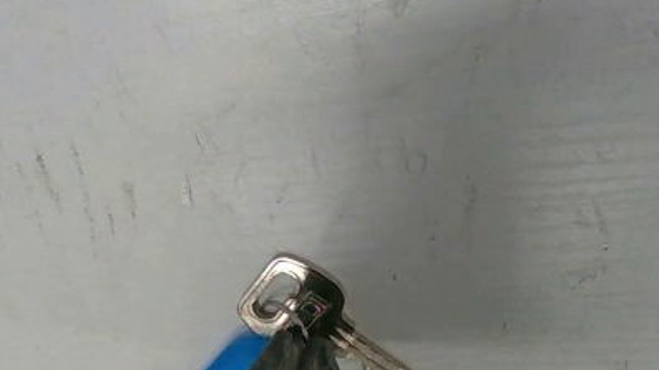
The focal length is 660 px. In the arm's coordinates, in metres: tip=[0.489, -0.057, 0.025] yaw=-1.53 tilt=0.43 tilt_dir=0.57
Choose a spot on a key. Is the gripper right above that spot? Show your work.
Key: pixel (292, 292)
Spot straight below the gripper: (311, 331)
Error right in the picture ≈ -0.005 m
Error up in the picture ≈ 0.009 m
Picture right, in the arm's axes = (cos(yaw), sin(yaw)) = (cos(-1.53), sin(-1.53)) = (0.041, -0.999)
Picture up, in the arm's axes = (-sin(yaw), cos(yaw)) = (0.999, 0.041)
Move = error right * picture right + error up * picture up = -0.005 * (0.041, -0.999) + 0.009 * (0.999, 0.041) = (0.009, 0.005) m
Goal = tip + move = (0.489, -0.057) + (0.009, 0.005) = (0.498, -0.052) m
Distance to move = sqrt(0.009^2 + 0.005^2) = 0.010 m
Lined up (within 0.02 m)? 0.010 < 0.02, so yes
